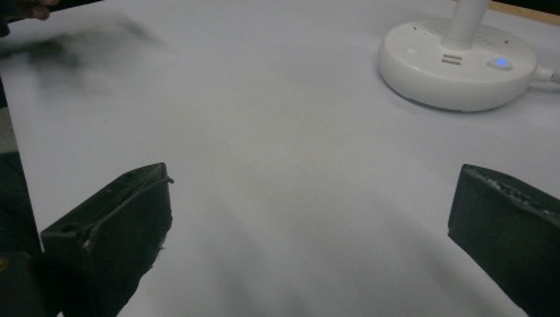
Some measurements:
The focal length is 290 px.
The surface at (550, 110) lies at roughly 22.1 cm from the camera.
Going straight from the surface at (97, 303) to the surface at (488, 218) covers 9.4 cm.
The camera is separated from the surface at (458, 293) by 13.4 cm.
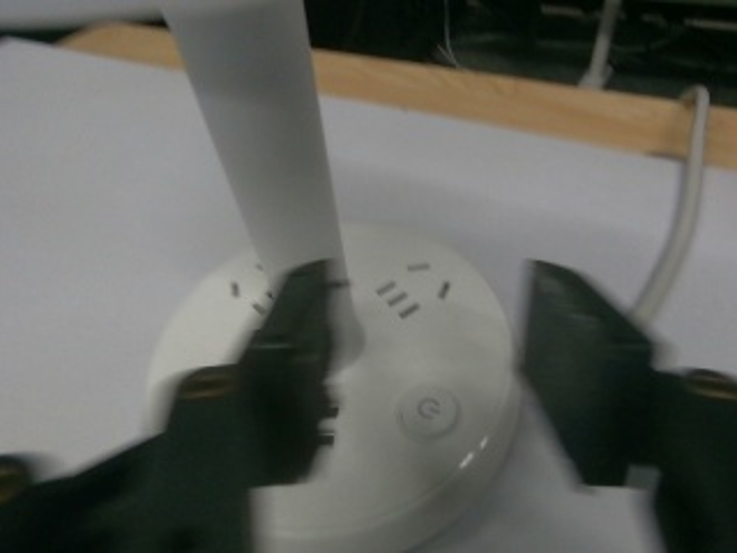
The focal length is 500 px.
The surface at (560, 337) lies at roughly 7.9 cm from the camera.
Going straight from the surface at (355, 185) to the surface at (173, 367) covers 13.8 cm.
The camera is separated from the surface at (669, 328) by 18.2 cm.
